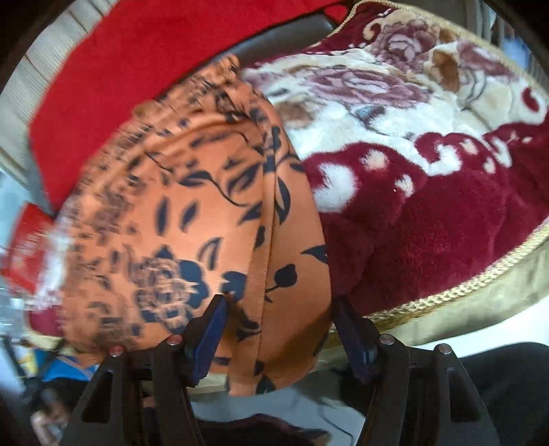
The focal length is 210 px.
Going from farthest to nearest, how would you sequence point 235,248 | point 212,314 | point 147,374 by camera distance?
point 235,248, point 212,314, point 147,374

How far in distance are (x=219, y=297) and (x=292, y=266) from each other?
0.040 meters

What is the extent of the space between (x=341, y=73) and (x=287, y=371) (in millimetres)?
307

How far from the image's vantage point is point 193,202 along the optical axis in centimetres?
13.1

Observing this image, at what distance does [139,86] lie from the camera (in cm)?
32.4

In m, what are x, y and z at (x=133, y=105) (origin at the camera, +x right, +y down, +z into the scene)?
(-0.361, -0.337, 0.358)

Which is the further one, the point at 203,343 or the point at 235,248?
the point at 235,248

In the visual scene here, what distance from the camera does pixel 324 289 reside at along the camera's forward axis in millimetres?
106

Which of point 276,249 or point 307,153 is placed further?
point 307,153

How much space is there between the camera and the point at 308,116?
16.3cm

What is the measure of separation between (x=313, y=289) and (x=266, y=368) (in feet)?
0.174

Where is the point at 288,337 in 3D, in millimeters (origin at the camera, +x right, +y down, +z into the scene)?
(6, 52, 104)

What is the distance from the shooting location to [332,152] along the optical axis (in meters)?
0.142

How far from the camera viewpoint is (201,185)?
0.437 ft

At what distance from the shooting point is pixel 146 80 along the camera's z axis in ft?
1.047

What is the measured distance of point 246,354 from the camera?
0.336 ft

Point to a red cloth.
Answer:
[137,69]

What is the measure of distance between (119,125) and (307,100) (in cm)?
52.5
